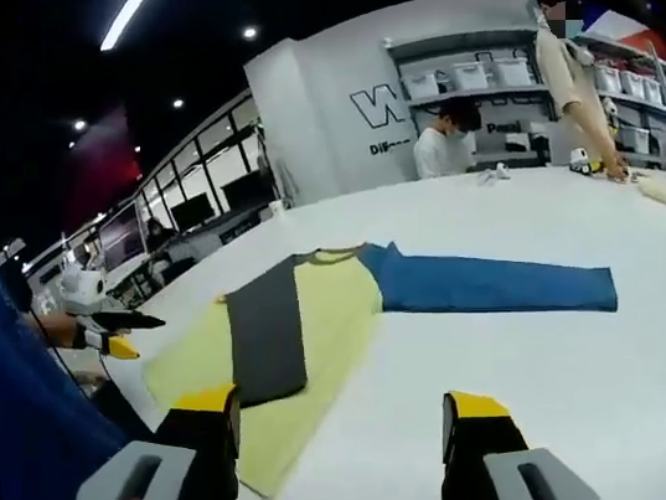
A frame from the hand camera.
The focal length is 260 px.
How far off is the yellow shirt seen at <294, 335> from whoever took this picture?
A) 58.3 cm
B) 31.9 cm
B

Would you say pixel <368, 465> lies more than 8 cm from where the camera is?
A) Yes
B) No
A

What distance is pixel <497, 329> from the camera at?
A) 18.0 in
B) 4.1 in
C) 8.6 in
C

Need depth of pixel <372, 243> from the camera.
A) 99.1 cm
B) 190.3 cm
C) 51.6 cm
C

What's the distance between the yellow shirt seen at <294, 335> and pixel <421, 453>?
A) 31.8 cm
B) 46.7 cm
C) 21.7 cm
C

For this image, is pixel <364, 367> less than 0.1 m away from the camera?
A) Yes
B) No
B

